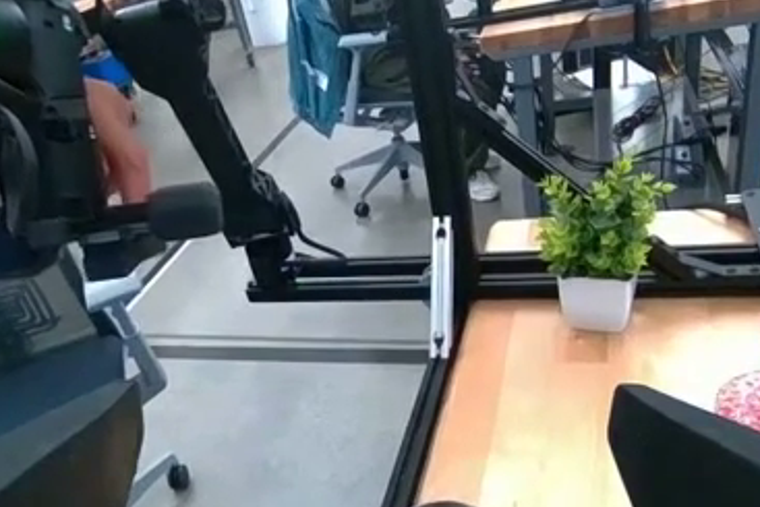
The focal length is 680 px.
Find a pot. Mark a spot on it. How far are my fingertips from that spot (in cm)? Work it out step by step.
Where the fingertips would meet: pixel (385, 414), depth ≈ 10.9 cm
Pot: pixel (597, 299), depth ≈ 64.5 cm
Ahead = object depth - fingertip depth = 64.5 - 10.9 = 53.6 cm
Right of the fingertips ≈ 25.6 cm
Down from the fingertips ≈ -1.9 cm
Distance = √(ahead² + right² + down²) = √(53.6² + 25.6² + (-1.9)²) = 59.4 cm
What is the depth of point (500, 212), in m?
2.433
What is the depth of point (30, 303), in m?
1.424
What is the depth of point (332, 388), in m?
2.048
